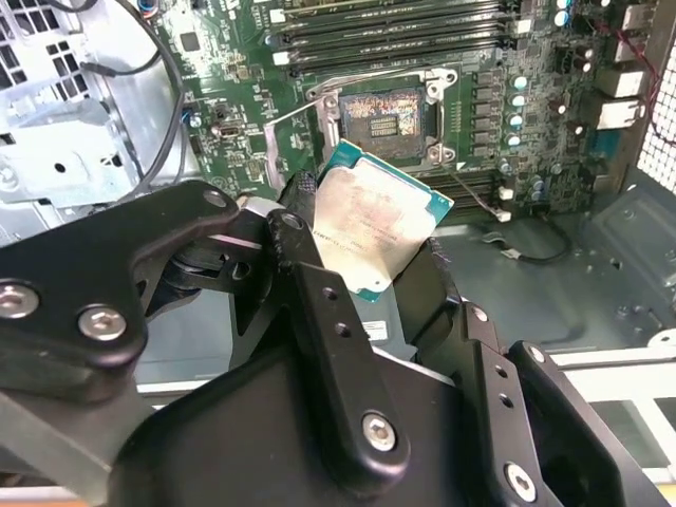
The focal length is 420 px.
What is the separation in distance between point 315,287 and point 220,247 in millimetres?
29

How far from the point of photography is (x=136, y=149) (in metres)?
0.330

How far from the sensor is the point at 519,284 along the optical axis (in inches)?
11.30

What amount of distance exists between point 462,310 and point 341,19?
216 mm

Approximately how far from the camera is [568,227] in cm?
32.3

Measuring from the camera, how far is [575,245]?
1.002 feet

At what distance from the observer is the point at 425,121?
0.971ft

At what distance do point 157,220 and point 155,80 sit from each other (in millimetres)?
259

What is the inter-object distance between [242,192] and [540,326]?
234 mm

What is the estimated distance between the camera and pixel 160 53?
26.9cm

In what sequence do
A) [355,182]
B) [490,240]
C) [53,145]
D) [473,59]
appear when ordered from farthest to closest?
[490,240]
[473,59]
[53,145]
[355,182]

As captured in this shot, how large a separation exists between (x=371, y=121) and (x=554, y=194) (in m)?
0.159

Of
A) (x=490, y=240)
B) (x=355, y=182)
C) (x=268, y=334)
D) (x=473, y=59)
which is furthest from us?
(x=490, y=240)

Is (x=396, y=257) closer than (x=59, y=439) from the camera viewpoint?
No

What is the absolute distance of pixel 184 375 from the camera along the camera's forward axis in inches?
9.67

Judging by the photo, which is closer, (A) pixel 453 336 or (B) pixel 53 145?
(A) pixel 453 336

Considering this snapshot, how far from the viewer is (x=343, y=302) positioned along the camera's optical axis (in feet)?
0.284

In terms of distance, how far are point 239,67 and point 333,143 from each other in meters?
0.081

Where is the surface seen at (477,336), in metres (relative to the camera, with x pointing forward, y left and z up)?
(0.107, -0.036, -0.022)

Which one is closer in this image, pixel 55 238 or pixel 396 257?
pixel 55 238

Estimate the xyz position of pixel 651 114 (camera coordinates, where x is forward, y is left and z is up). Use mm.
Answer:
(256, -195, 85)

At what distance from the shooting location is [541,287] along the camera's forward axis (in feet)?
0.922

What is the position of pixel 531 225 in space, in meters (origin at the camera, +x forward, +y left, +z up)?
(0.335, -0.157, 0.021)
